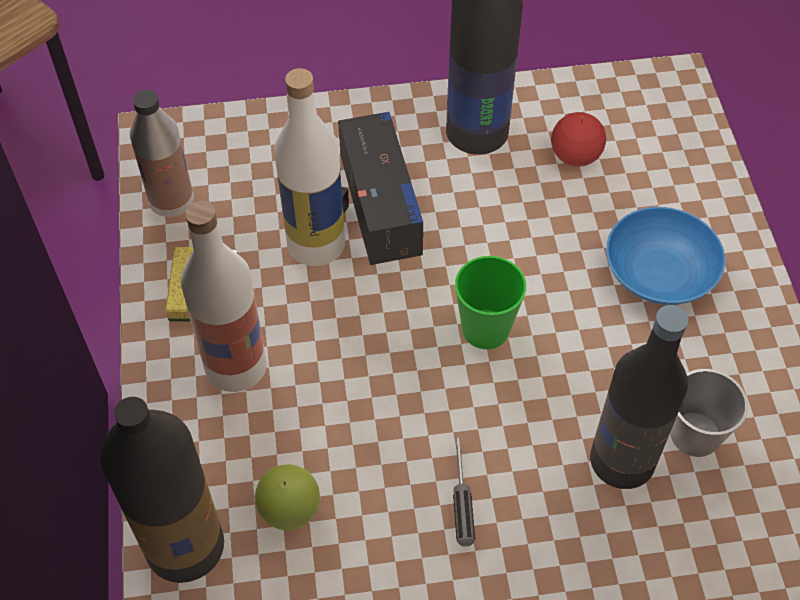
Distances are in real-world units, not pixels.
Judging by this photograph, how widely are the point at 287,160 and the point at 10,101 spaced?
1624mm

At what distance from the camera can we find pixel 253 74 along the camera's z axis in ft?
9.181

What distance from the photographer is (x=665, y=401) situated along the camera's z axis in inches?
46.55

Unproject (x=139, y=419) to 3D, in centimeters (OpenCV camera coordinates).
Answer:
(-23.1, 10.6, 104.4)

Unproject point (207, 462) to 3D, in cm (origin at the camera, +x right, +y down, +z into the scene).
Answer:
(-22.3, 18.8, 136.3)

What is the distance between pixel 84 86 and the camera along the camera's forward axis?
2778 mm

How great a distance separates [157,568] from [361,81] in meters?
1.731

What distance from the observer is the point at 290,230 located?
1.472 metres

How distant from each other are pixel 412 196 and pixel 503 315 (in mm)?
219

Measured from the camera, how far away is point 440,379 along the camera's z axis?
4.669 feet

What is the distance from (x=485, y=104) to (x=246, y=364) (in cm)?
47.0

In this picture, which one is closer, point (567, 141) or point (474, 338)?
point (474, 338)

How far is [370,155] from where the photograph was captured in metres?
1.526

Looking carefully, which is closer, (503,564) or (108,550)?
(503,564)

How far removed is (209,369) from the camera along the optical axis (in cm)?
138.7

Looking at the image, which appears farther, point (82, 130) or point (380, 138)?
point (82, 130)

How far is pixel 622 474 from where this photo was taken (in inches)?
51.70
